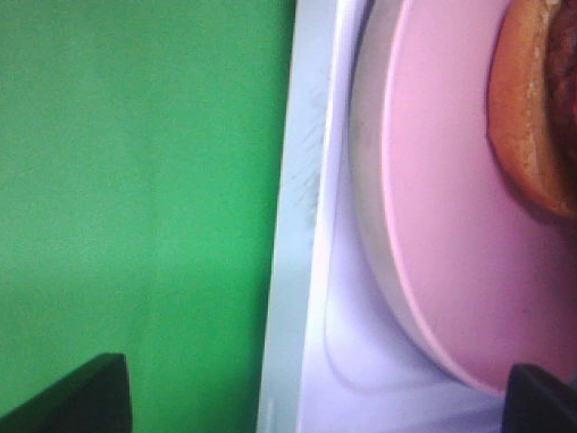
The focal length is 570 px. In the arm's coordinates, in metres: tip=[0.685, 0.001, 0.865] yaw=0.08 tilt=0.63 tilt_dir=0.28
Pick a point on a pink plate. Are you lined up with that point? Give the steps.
Pink plate: pixel (494, 283)
Going straight down, the gripper lands at: (135, 270)
Offset right in the image ≈ 0.131 m
Offset up in the image ≈ -0.011 m
Image right, in the arm's axes = (cos(yaw), sin(yaw)) = (cos(0.08), sin(0.08)) = (0.997, 0.080)
Image up, in the arm's axes = (-sin(yaw), cos(yaw)) = (-0.080, 0.997)
Move = offset right × image right + offset up × image up = 0.131 × (0.997, 0.080) + (-0.011) × (-0.080, 0.997) = (0.131, 0.000) m
Target = tip + move = (0.685, 0.001) + (0.131, 0.000) = (0.816, 0.001) m
Length of the move = √(0.131² + 0.000²) = 0.131 m
Lined up (within 0.02 m)? 0.131 ≥ 0.02, so no
